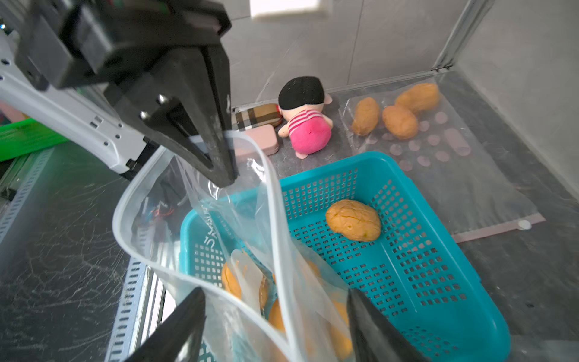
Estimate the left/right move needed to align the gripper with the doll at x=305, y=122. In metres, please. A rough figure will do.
Right by 0.05 m.
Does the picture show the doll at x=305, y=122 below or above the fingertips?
Above.
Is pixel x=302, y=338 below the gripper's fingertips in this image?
Yes.
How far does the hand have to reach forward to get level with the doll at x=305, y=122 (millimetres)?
Around 386 mm.
